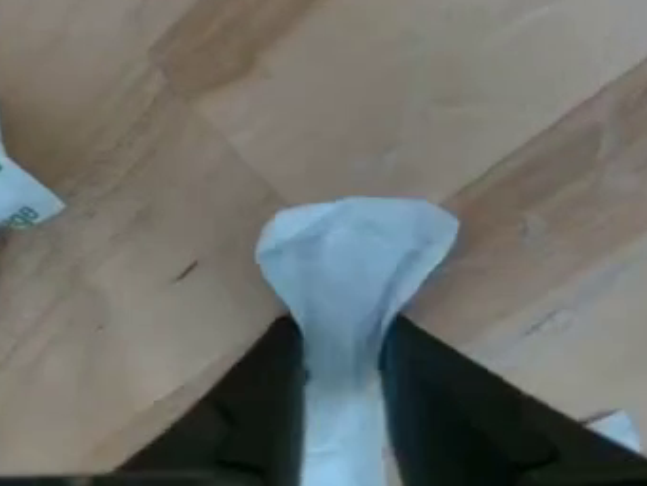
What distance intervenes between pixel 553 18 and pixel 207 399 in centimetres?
6.9

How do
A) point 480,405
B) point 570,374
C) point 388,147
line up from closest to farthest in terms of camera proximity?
point 480,405
point 388,147
point 570,374

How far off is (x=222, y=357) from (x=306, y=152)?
0.041 metres

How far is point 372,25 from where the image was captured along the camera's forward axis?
8.5 cm

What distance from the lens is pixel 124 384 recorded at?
0.363 feet

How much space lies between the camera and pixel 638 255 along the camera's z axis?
10.5cm

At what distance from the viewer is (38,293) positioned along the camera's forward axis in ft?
0.330

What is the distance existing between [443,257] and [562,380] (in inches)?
1.44

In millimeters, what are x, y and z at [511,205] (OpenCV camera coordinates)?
(29, -6, 99)

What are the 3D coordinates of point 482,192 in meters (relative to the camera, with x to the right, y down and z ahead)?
(0.025, -0.008, 0.098)

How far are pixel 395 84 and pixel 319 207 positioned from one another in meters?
0.022

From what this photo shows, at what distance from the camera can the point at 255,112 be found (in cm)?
8.9

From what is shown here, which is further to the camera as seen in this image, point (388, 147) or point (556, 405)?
point (556, 405)

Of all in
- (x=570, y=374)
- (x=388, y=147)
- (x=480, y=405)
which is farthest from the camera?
(x=570, y=374)

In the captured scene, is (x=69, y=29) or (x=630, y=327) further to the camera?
(x=630, y=327)

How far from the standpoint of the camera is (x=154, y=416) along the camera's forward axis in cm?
11.4

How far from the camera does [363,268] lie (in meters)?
0.098

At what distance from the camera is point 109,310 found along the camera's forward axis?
4.06 inches

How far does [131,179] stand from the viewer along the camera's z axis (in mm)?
93

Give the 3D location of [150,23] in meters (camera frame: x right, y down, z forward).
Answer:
(-0.024, -0.030, 0.082)

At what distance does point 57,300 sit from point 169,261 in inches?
0.83

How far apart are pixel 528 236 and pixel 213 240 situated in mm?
51

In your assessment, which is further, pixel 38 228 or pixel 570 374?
pixel 570 374
